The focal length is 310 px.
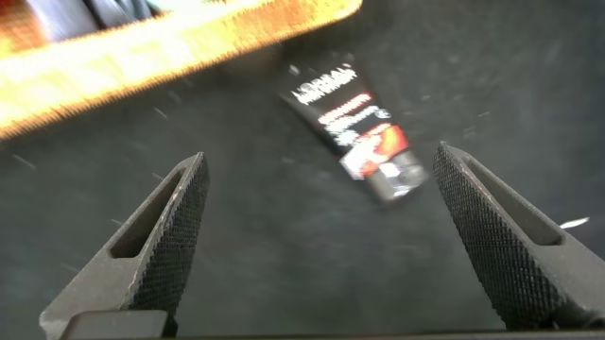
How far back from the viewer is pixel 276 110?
260 mm

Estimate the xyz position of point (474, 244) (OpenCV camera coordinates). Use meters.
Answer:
(0.055, 0.023, 0.095)

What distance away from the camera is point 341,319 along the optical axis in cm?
25.3

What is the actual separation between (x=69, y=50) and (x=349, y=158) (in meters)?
0.194

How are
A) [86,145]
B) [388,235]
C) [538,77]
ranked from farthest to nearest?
[538,77] → [388,235] → [86,145]

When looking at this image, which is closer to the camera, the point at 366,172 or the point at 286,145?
the point at 366,172

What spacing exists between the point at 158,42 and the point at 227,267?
0.170 metres

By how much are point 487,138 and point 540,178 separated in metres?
0.069

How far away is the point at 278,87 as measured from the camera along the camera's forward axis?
26.2cm

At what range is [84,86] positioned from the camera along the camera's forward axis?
0.208 meters

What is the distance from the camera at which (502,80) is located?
29.9 cm

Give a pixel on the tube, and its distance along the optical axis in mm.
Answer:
[355, 132], 238 mm

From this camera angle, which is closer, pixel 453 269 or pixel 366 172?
pixel 366 172

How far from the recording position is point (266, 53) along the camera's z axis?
263 mm

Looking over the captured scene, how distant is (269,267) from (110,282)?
0.188m

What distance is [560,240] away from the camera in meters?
0.076

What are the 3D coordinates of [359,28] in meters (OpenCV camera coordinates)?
(0.058, -0.128, 0.278)

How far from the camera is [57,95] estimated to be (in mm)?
207
